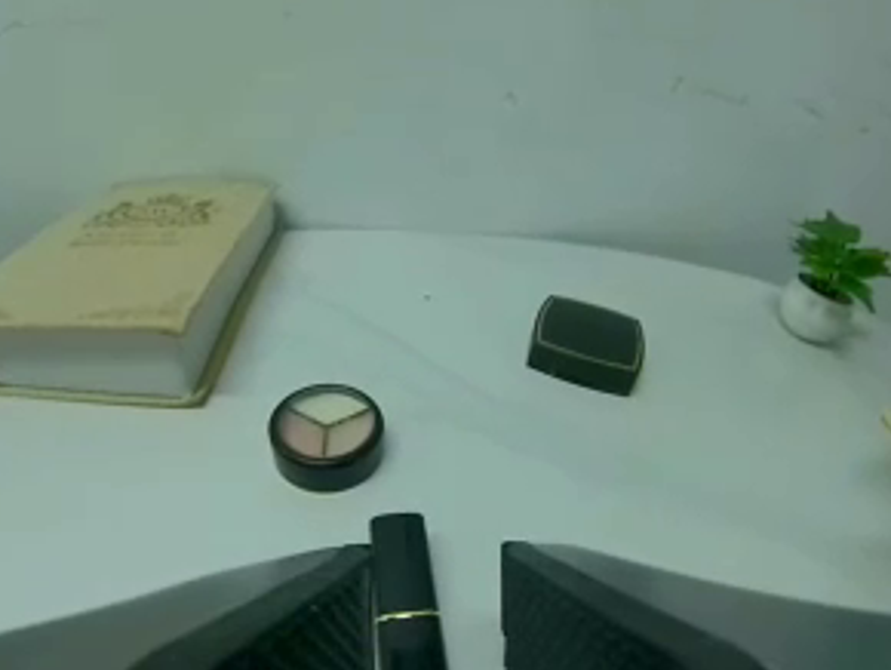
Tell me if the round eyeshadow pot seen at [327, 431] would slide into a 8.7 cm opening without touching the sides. Yes.
